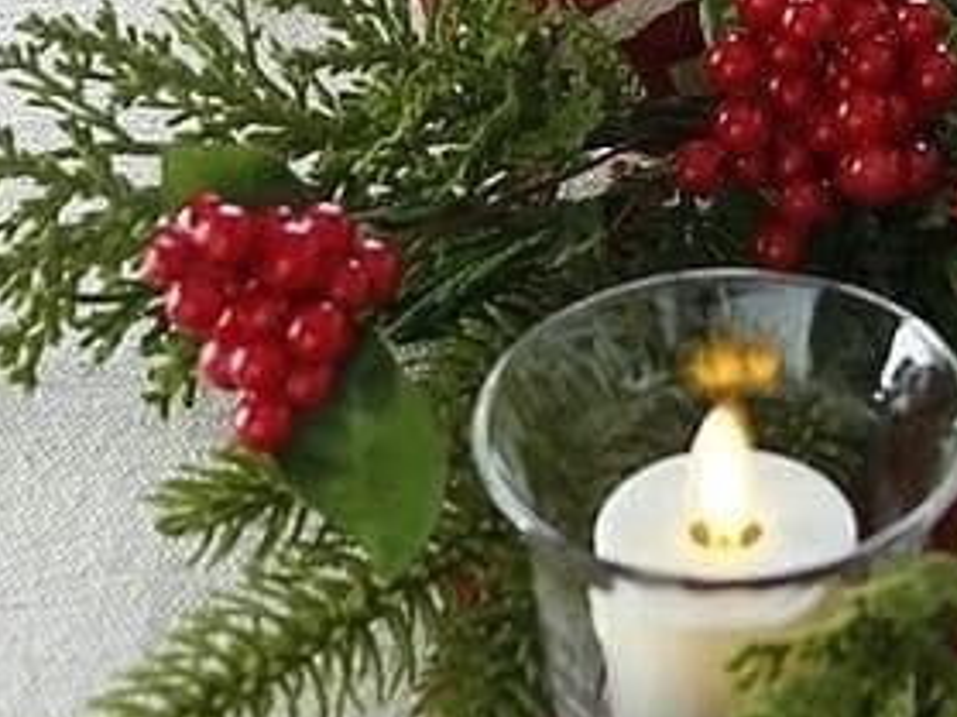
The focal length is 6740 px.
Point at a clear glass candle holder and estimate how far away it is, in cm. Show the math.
Pixel: (725, 502)
Endpoints: (550, 687), (879, 296)
Size in pixels = √((879 - 550)² + (687 - 296)²) = 511 px
Actual size ≈ 8.2 cm
Distance = focal length · actual size / size in pixels = 6740 · 8.2 / 511 = 108.2 cm
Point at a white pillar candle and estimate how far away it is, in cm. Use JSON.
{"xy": [725, 571], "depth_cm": 104.3}
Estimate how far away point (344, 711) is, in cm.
112.1
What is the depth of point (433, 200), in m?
1.17
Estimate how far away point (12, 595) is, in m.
1.15
